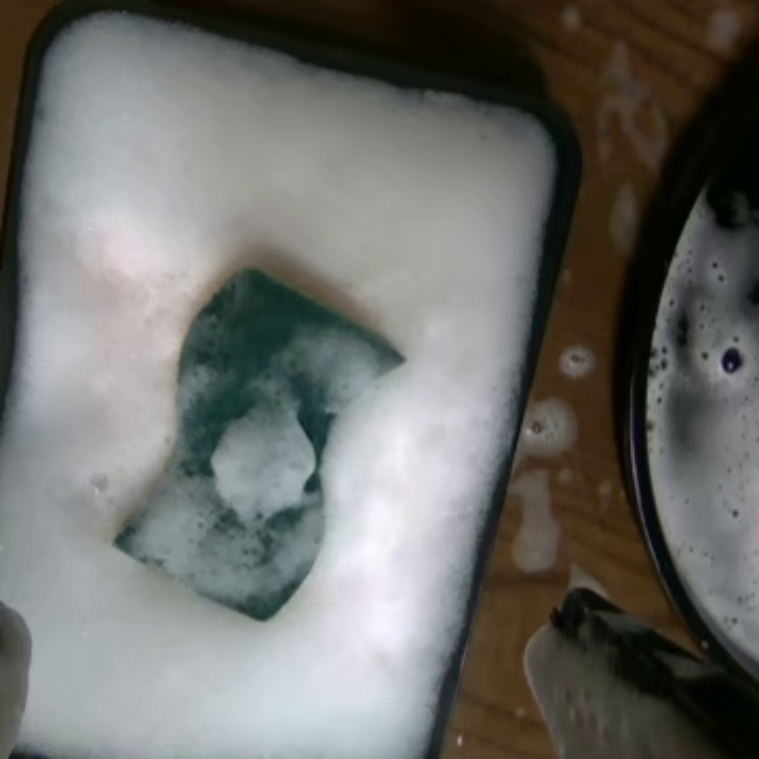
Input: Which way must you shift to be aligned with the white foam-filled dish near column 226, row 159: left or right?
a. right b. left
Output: b.
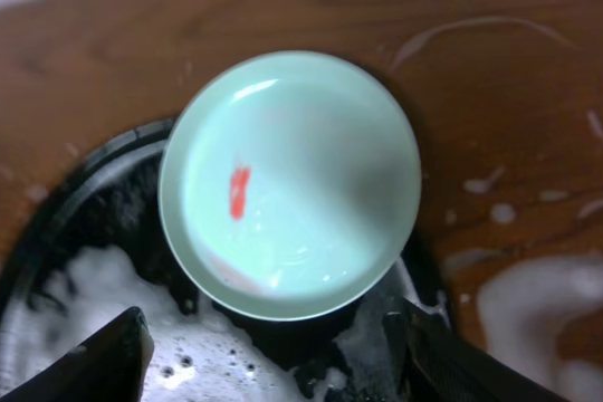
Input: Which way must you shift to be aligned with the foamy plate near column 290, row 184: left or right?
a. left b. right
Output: b.
